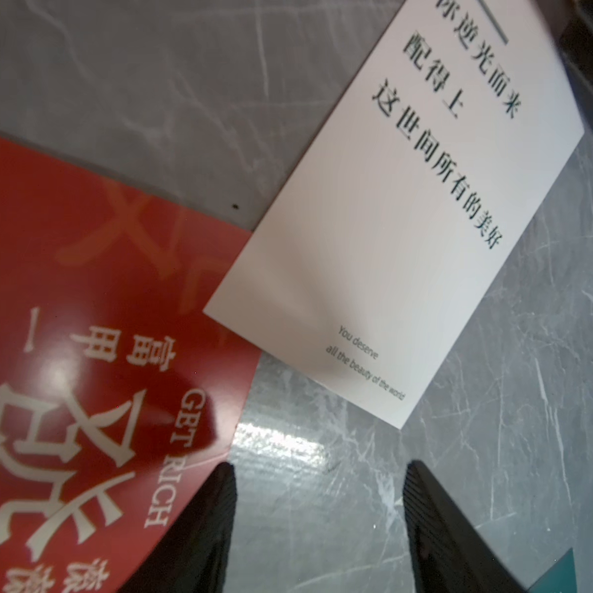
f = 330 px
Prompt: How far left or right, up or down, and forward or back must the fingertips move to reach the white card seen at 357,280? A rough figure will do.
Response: right: 0.01 m, then up: 0.04 m, then forward: 0.04 m

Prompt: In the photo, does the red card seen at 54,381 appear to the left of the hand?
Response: yes

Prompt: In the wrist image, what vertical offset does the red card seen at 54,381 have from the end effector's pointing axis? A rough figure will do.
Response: up: 0.03 m

